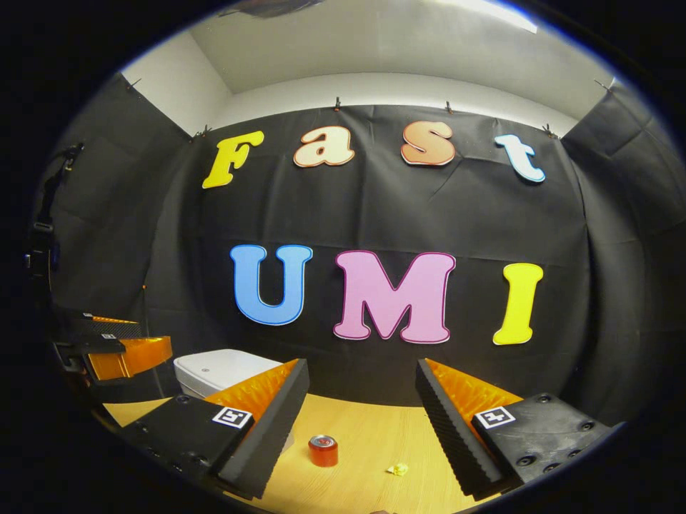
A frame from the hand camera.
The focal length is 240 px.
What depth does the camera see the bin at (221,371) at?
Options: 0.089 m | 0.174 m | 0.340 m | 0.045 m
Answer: 0.340 m
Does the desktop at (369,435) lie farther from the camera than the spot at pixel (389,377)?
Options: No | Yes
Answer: No
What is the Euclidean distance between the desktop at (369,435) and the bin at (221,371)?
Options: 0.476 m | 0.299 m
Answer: 0.476 m
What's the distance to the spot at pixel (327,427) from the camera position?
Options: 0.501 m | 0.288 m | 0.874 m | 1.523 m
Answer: 0.501 m
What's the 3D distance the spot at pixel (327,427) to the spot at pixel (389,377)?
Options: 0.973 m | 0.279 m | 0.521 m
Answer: 0.279 m
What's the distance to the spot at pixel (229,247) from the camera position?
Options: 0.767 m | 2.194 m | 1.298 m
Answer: 0.767 m
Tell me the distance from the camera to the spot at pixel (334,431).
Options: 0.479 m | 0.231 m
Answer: 0.479 m
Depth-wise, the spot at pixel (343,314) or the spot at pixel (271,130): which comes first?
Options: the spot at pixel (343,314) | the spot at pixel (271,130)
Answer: the spot at pixel (343,314)
